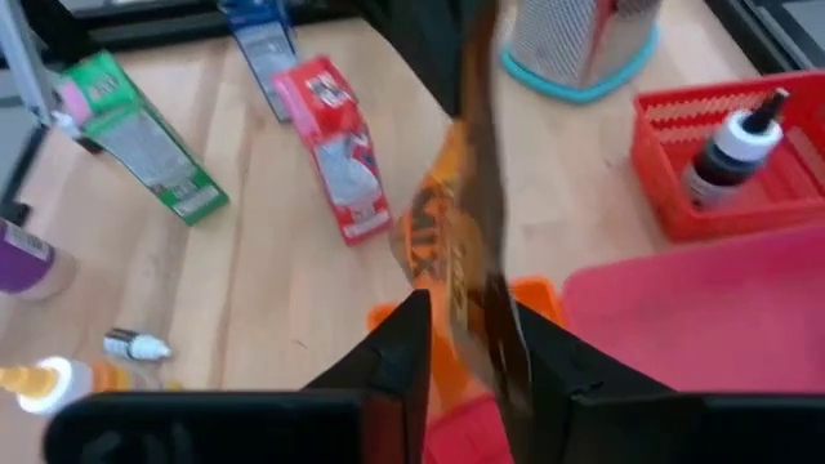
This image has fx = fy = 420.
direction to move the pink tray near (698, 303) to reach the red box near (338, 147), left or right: left
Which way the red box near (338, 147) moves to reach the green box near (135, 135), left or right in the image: left.
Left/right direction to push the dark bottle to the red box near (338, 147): left.
